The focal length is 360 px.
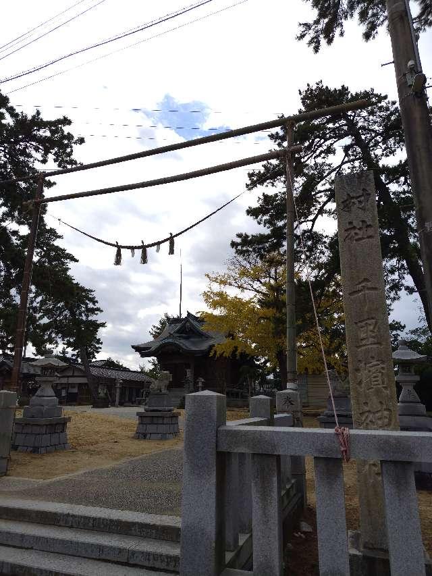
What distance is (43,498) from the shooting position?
442cm

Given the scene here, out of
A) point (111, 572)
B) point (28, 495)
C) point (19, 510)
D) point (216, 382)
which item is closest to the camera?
point (111, 572)

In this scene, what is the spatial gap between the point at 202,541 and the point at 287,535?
215 cm

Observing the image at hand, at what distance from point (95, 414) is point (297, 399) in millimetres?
15440

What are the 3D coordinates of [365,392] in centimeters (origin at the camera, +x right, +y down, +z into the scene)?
(135, 94, 325)

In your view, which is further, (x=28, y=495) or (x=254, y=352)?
(x=254, y=352)

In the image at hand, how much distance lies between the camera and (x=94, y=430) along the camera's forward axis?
43.8ft

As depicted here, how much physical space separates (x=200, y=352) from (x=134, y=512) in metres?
23.1

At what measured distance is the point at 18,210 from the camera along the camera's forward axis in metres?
15.5

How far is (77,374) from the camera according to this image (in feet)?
109

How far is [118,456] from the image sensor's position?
8469mm

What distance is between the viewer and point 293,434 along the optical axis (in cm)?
231

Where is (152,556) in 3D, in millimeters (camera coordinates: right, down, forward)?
(-534, 2267, 3053)

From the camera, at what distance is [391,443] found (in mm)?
2104

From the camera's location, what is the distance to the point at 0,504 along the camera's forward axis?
4074 mm

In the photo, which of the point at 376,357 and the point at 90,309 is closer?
the point at 376,357

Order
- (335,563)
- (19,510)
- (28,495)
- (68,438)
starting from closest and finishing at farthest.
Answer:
(335,563) → (19,510) → (28,495) → (68,438)

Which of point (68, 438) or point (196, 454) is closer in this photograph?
point (196, 454)

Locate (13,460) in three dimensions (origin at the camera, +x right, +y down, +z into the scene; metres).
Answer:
(-4.44, 3.77, 7.91)

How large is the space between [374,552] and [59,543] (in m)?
2.77

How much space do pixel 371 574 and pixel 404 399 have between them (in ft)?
17.8

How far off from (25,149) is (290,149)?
13.4 metres

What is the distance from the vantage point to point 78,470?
264 inches
